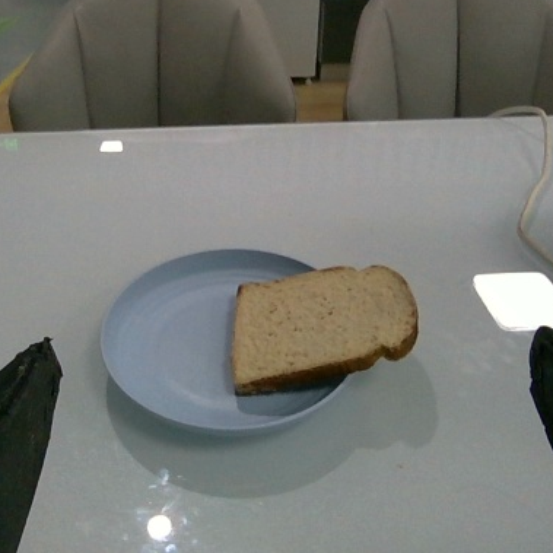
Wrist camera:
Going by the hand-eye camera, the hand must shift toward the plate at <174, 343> down.
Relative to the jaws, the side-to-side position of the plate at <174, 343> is 5 cm left.
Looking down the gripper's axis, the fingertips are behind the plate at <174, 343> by 27 cm.
